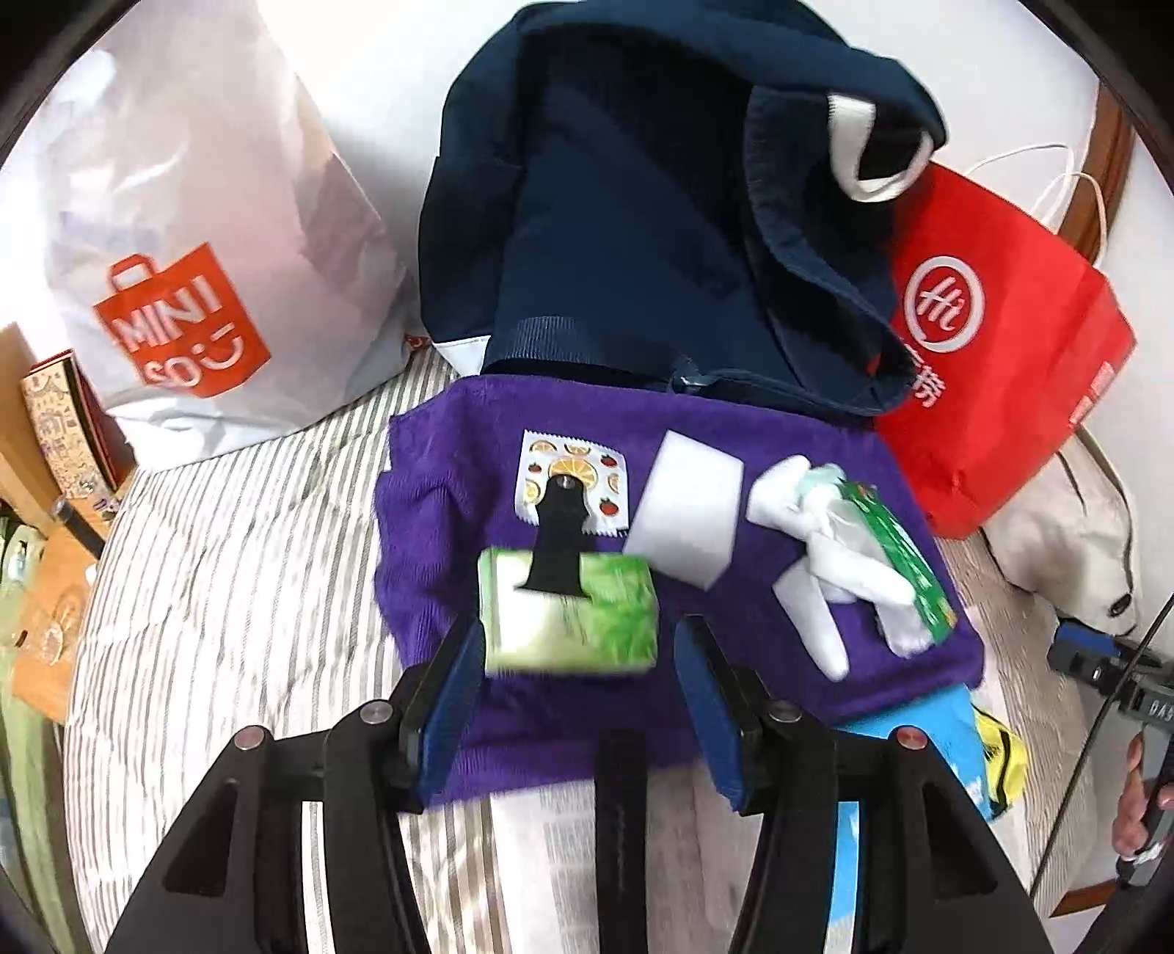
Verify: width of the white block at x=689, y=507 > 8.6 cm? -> nope
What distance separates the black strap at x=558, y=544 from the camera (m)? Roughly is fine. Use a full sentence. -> The camera is separated from the black strap at x=558, y=544 by 0.21 m.
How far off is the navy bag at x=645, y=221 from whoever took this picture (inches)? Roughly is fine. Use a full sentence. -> The z-distance from the camera to the navy bag at x=645, y=221 is 11 in.
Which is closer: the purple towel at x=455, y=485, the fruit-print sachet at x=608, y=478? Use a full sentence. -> Between the purple towel at x=455, y=485 and the fruit-print sachet at x=608, y=478, the one closer to the camera is the purple towel.
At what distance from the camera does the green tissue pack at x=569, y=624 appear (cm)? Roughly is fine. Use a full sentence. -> From the lens, the green tissue pack at x=569, y=624 is about 18 cm away.
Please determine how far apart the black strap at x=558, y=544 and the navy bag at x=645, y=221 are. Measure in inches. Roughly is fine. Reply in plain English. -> Straight-line distance, the black strap at x=558, y=544 to the navy bag at x=645, y=221: 9 in.
